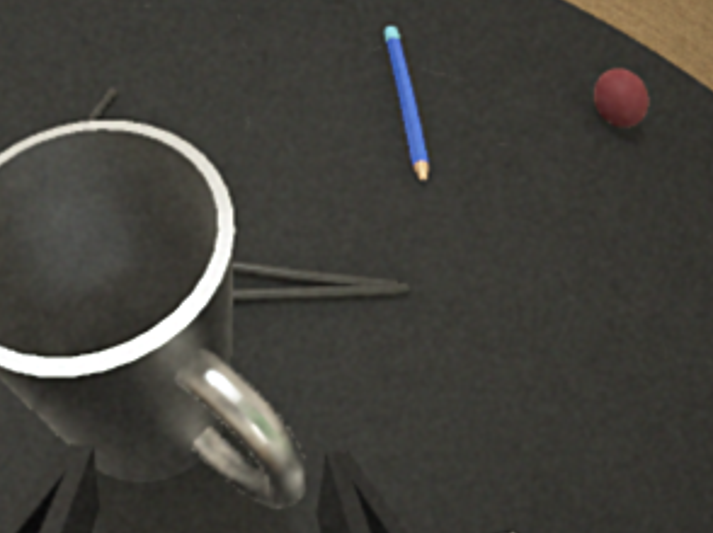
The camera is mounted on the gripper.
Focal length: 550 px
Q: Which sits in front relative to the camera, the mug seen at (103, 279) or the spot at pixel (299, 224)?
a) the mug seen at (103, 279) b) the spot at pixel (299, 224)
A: a
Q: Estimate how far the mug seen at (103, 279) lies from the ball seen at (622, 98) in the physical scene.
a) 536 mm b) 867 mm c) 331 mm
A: c
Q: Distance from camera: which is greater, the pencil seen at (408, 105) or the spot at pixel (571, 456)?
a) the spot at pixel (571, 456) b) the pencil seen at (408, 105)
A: b
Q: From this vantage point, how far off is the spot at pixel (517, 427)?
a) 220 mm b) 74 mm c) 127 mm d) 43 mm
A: a
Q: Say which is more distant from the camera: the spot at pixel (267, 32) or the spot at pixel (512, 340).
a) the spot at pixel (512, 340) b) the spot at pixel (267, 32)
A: b
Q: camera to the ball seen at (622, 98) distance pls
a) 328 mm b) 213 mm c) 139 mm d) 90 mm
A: a
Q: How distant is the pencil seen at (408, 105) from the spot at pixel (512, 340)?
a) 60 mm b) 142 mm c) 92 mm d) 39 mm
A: b
